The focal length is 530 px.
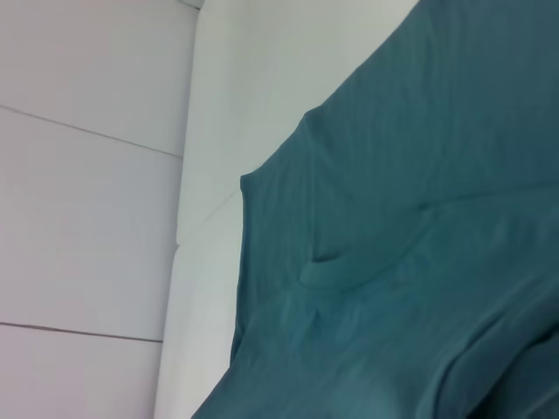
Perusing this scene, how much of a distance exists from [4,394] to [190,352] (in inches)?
11.94

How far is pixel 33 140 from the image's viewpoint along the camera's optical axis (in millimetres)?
992

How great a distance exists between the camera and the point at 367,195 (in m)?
0.461

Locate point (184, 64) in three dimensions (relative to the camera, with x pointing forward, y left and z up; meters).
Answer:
(1.217, 0.228, 0.336)

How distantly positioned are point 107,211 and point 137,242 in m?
0.080

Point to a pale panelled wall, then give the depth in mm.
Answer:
(88, 201), 1003 mm

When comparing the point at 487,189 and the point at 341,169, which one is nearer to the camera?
the point at 487,189

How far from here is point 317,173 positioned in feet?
1.784

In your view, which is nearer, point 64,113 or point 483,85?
point 483,85

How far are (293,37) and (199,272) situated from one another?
1.304ft

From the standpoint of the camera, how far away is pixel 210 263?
2.708ft

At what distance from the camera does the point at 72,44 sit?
1.097 metres

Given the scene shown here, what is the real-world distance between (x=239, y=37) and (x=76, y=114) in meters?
0.370

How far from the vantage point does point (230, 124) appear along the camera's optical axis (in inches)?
34.72

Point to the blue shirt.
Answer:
[419,253]

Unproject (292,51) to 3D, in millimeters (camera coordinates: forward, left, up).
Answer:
(699, -10, 210)

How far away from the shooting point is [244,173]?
2.530 ft

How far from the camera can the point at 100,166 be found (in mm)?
1038

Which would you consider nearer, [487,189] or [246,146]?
[487,189]
